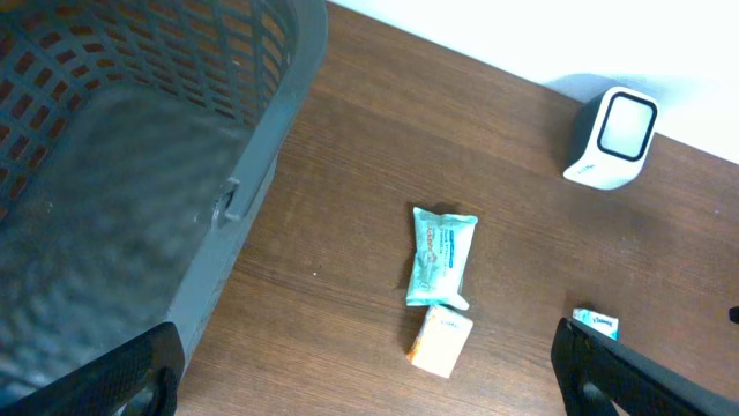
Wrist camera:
I need the distance from the fingertips to the packet located at (445, 231). In millimetres, please. Digits only. -> 407
